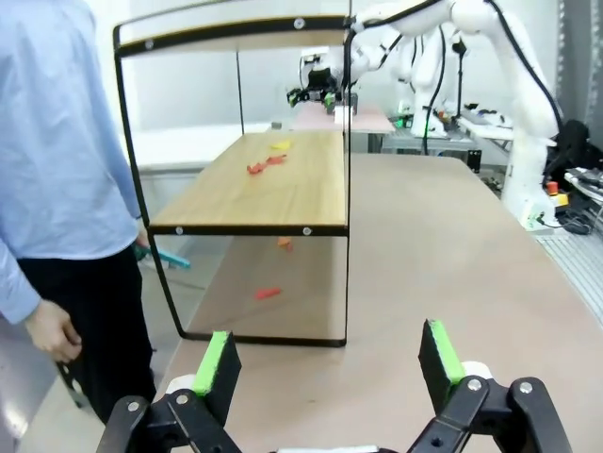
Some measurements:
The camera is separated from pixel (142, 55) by 24.6 centimeters.
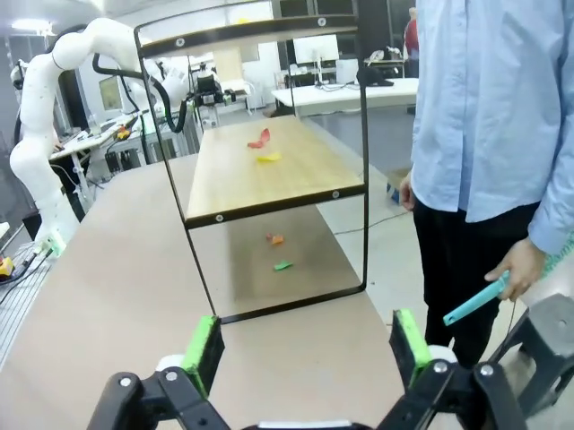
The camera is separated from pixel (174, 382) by 9.1 centimeters.
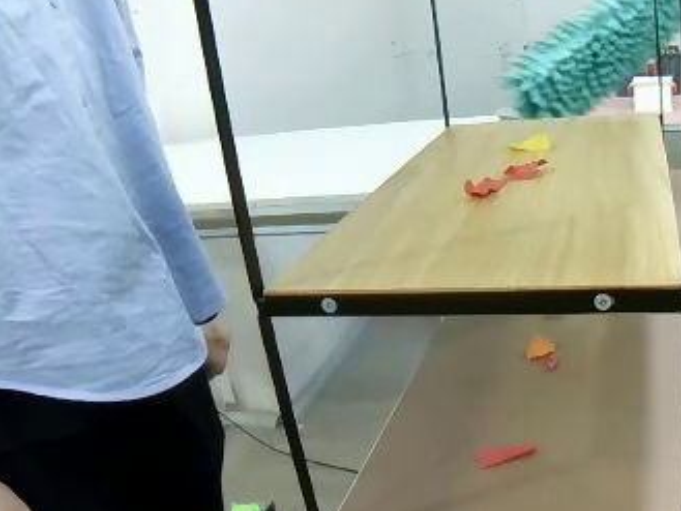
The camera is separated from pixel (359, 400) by 217.1 centimeters.
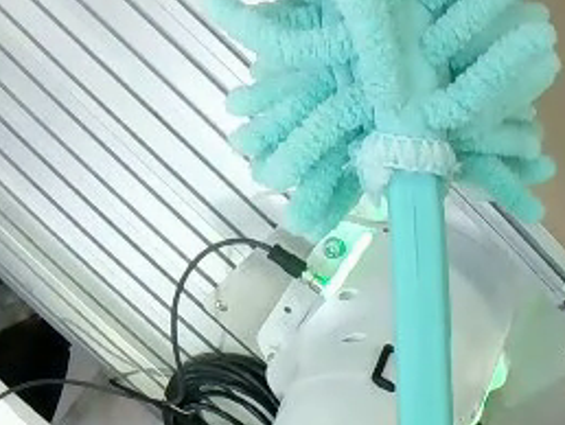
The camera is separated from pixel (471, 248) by 50.6 centimeters.
